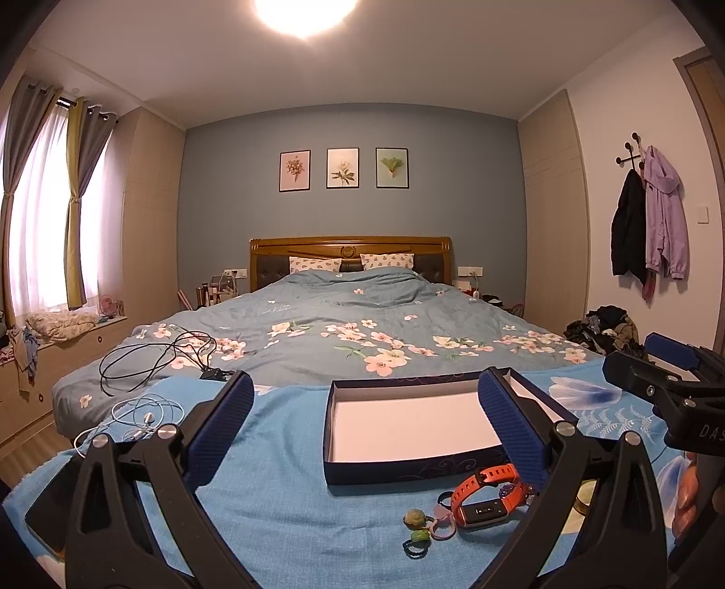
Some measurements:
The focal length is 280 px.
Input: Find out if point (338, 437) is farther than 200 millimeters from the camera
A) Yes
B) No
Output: A)
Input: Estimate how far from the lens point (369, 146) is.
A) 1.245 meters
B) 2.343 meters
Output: B)
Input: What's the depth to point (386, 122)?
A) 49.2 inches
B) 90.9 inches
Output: B)
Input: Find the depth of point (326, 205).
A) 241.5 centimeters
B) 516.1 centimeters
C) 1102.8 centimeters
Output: A)
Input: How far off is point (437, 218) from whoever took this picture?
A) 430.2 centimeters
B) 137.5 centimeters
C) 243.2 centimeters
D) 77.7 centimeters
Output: C)
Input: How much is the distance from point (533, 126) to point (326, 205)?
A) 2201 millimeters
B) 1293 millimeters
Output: A)
